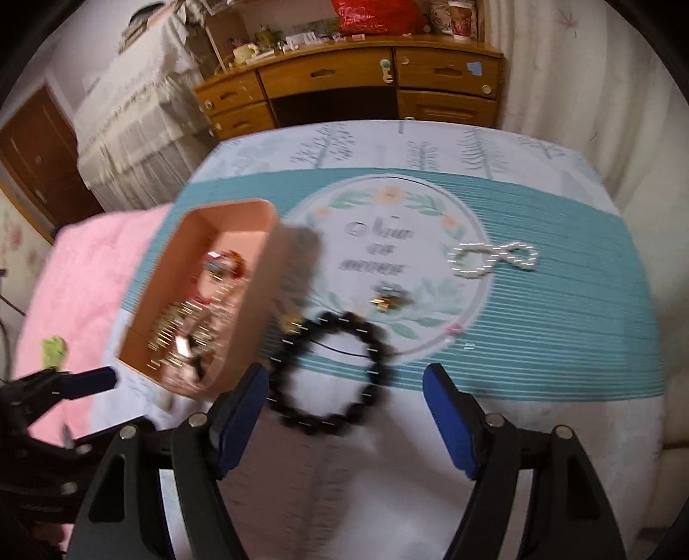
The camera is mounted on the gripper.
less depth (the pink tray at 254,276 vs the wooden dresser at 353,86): The pink tray
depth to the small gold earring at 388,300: 20cm
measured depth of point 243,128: 91cm
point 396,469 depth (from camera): 14cm
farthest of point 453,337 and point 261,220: Point 261,220
